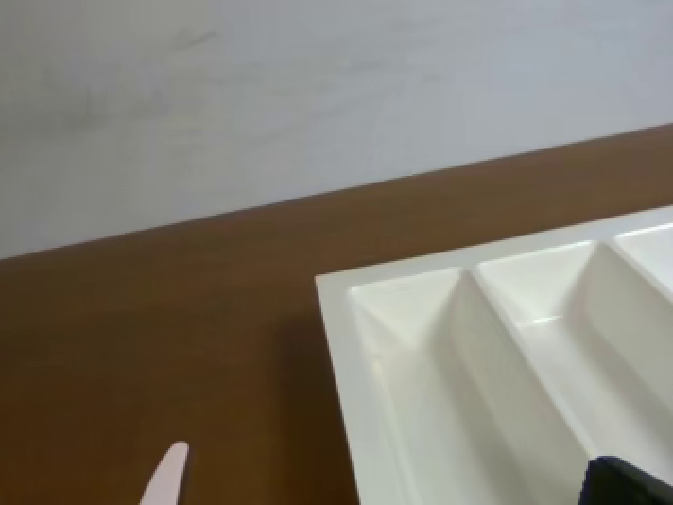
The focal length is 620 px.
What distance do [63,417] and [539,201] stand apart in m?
0.41

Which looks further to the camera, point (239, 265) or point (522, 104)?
point (522, 104)

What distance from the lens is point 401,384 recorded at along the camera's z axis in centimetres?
36.3

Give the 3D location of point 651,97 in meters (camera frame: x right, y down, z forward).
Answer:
(0.310, -0.153, 0.633)

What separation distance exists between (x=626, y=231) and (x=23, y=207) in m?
0.53

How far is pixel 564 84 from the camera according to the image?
61.5 centimetres

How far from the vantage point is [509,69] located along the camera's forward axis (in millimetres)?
602

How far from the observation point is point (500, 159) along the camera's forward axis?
634 millimetres

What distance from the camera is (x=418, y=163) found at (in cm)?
63.0

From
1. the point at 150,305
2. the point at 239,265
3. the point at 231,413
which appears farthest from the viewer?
the point at 239,265

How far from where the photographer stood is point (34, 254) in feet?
1.99

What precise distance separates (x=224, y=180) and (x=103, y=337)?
0.712 ft

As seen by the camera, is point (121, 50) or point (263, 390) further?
point (121, 50)

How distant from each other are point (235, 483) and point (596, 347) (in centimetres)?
22.3

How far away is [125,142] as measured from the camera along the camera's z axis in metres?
0.58

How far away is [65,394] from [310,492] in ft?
0.65

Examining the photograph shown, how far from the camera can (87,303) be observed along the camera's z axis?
0.50 m

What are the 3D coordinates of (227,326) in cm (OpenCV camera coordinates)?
(-8.0, 5.4, 44.4)

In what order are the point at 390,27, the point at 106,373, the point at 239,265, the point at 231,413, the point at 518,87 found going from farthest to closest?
the point at 518,87 → the point at 390,27 → the point at 239,265 → the point at 106,373 → the point at 231,413

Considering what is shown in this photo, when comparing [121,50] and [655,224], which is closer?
[655,224]

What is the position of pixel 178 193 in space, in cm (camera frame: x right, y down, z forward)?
(-15.9, -5.9, 60.9)

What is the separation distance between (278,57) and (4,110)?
26.0 centimetres

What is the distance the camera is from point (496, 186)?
582 mm
